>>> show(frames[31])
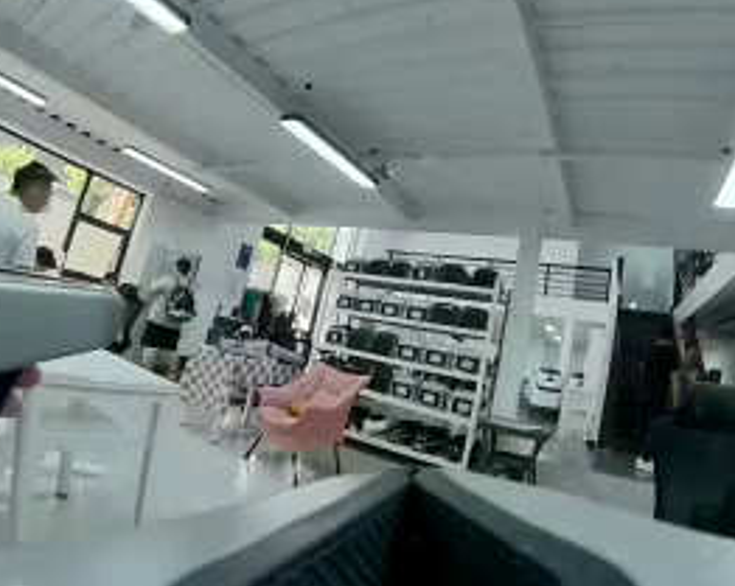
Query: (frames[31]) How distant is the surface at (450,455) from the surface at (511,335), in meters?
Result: 1.27 m
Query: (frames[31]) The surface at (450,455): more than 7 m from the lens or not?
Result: No
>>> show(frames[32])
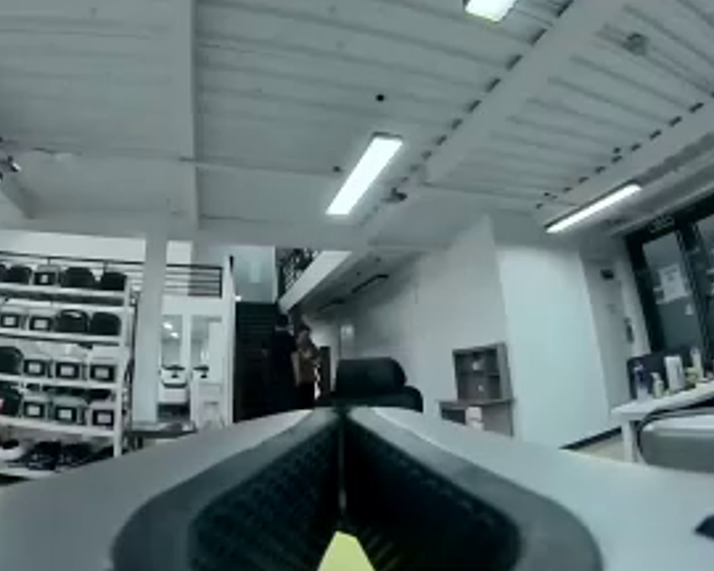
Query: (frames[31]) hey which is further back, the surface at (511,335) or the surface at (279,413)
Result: The surface at (511,335)
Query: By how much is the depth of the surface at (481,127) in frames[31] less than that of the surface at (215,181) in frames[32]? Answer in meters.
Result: 0.47 m
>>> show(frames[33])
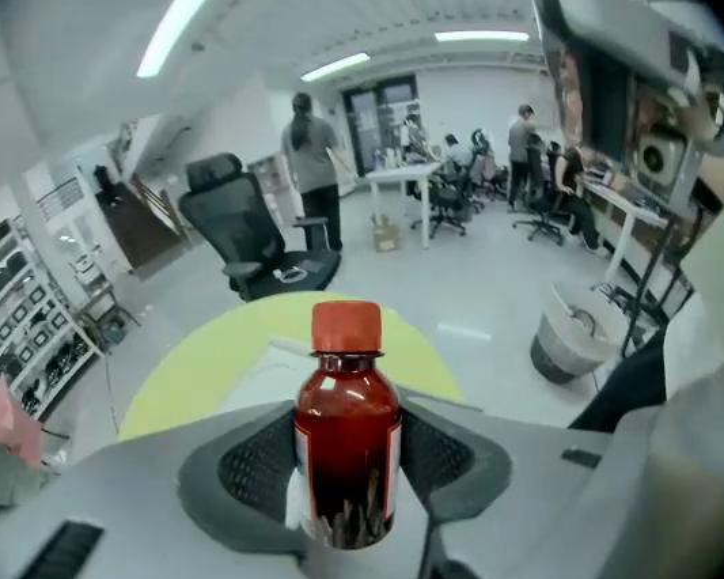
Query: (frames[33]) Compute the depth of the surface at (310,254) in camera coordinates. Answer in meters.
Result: 1.20 m
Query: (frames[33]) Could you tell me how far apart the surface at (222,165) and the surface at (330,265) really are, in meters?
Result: 0.82 m
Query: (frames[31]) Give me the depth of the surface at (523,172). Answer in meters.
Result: 3.37 m
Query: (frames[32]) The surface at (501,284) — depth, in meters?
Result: 4.18 m
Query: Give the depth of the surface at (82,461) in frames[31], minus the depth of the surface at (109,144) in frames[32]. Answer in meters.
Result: -0.42 m
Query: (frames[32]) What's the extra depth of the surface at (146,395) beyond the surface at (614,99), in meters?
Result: 0.97 m
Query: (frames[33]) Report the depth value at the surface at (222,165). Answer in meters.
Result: 0.87 m
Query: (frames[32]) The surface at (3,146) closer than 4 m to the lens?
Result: Yes
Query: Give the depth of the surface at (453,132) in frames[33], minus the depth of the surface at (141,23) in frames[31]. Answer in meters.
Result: 1.23 m
